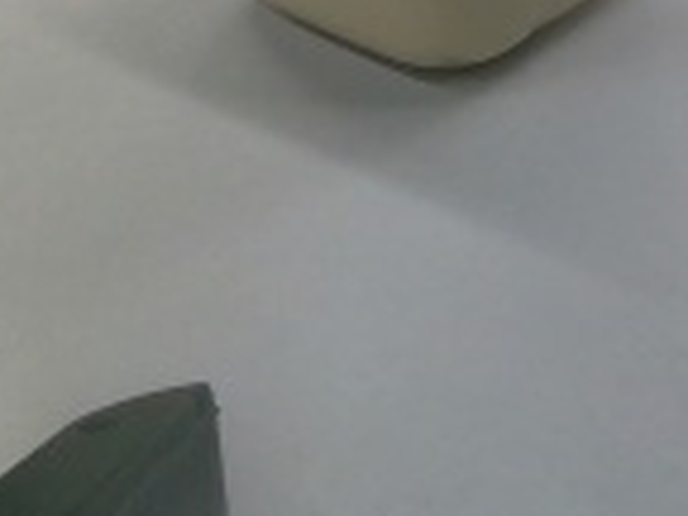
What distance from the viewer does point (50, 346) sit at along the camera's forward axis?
190 millimetres

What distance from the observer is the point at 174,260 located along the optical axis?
20.2cm

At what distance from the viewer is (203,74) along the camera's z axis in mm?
244

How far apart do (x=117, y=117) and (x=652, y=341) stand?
0.413ft

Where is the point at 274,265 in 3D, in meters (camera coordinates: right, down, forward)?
(-0.011, 0.002, 0.197)

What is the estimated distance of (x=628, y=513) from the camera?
5.71 inches

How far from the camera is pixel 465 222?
0.645ft

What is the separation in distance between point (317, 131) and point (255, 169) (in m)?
0.02

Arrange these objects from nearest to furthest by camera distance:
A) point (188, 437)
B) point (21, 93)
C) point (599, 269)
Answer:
point (188, 437) < point (599, 269) < point (21, 93)

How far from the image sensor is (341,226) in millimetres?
201

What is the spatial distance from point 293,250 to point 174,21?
0.287 ft

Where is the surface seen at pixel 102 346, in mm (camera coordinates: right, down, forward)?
(-39, 15, 188)

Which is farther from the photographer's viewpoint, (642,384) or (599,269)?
(599,269)

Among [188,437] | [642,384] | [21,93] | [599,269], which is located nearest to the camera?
[188,437]

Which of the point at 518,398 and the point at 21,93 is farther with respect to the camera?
the point at 21,93

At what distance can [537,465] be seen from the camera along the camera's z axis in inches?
6.09

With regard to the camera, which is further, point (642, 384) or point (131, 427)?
point (642, 384)

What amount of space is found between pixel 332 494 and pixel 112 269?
0.220 ft

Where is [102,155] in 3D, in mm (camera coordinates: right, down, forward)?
(-46, -20, 228)

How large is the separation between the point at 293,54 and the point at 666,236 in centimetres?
10.0

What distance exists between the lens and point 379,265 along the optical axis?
19.2cm

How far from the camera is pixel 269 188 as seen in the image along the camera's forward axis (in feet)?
0.70

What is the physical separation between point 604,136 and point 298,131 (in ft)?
0.21
